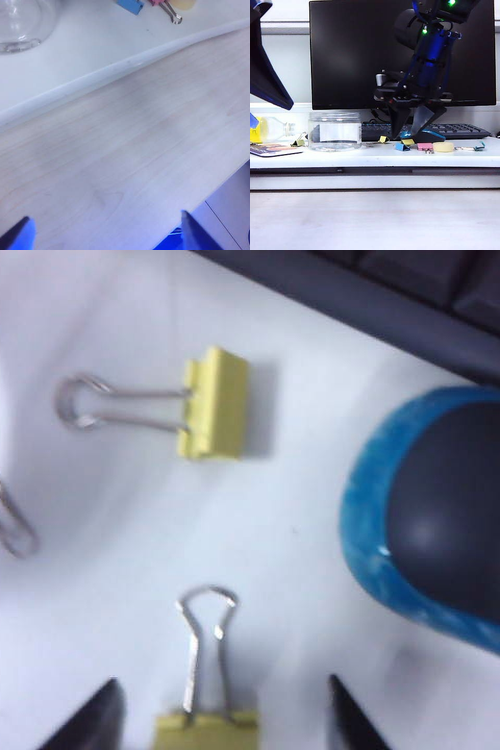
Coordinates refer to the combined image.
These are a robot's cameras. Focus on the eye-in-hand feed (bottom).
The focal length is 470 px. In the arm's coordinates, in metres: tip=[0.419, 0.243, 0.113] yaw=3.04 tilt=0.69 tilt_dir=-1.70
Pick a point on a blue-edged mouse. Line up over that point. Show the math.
Blue-edged mouse: at (485, 531)
Spot straight below the gripper: (236, 658)
Offset right in the picture ≈ 0.048 m
Offset up in the picture ≈ 0.031 m
Picture right, in the arm's axes = (cos(yaw), sin(yaw)) = (cos(3.04), sin(3.04)) = (-0.995, 0.101)
Picture up, in the arm's axes = (-sin(yaw), cos(yaw)) = (-0.101, -0.995)
Move = offset right · picture right + offset up · picture up = 0.048 · (-0.995, 0.101) + 0.031 · (-0.101, -0.995) = (-0.051, -0.026) m
New position = tip + move = (0.419, 0.243) + (-0.051, -0.026) = (0.368, 0.217) m
Length of the move = √((-0.051)² + (-0.026)²) = 0.057 m
Lined up before the move (within 0.02 m)? 0.057 ≥ 0.02, so no
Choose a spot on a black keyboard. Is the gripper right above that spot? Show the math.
Black keyboard: at (435, 291)
Spot straight below the gripper: (236, 658)
Offset right in the picture ≈ 0.044 m
Offset up in the picture ≈ 0.086 m
Picture right, in the arm's axes = (cos(yaw), sin(yaw)) = (cos(3.04), sin(3.04)) = (-0.995, 0.101)
Picture up, in the arm's axes = (-sin(yaw), cos(yaw)) = (-0.101, -0.995)
Move = offset right · picture right + offset up · picture up = 0.044 · (-0.995, 0.101) + 0.086 · (-0.101, -0.995) = (-0.052, -0.081) m
New position = tip + move = (0.419, 0.243) + (-0.052, -0.081) = (0.367, 0.162) m
Length of the move = √((-0.052)² + (-0.081)²) = 0.096 m
Lined up (within 0.02 m)? 0.096 ≥ 0.02, so no
